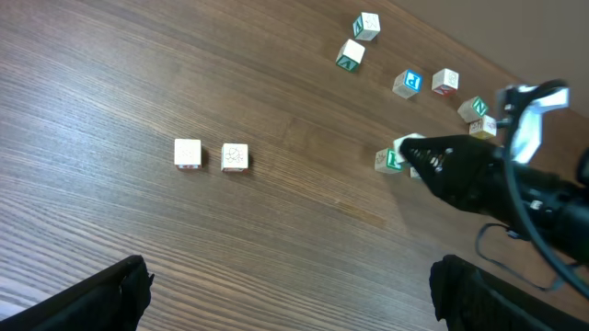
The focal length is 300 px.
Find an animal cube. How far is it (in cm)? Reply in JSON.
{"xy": [352, 50], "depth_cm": 44.7}
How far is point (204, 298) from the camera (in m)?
0.35
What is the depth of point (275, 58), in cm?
43.8
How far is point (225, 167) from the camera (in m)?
0.36
